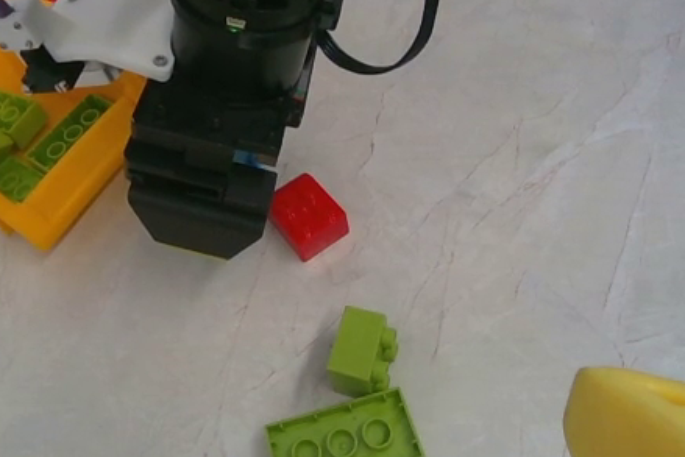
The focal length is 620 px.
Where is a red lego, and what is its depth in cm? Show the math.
Position in the image: (306, 216)
Opposite edges: (286, 186), (330, 244)
Span in the image = √((330 - 286)² + (244 - 186)²) = 73 px
Physical span ≈ 4.1 cm
Distance = focal length · physical span / span in the image = 620 · 4.1 / 73 = 34.8 cm
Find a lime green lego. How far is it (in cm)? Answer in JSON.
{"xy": [362, 440], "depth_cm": 26.6}
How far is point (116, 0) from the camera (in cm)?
26.7
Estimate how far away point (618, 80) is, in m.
0.365
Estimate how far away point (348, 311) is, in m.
0.280
